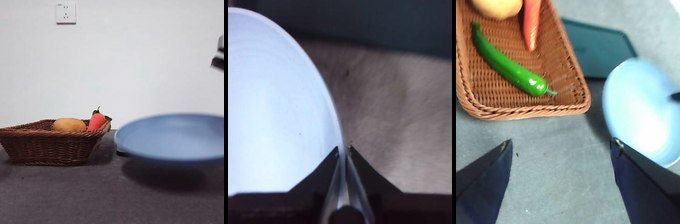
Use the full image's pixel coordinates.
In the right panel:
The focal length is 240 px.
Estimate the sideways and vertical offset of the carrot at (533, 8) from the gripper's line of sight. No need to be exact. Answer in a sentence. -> Go 5 centimetres to the left and 7 centimetres up.
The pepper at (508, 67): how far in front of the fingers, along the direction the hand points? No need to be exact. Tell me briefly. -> Something like 22 centimetres.
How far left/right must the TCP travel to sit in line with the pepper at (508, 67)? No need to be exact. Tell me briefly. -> 8 centimetres to the left or so.
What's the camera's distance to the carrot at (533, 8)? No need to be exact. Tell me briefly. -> Close to 41 centimetres.
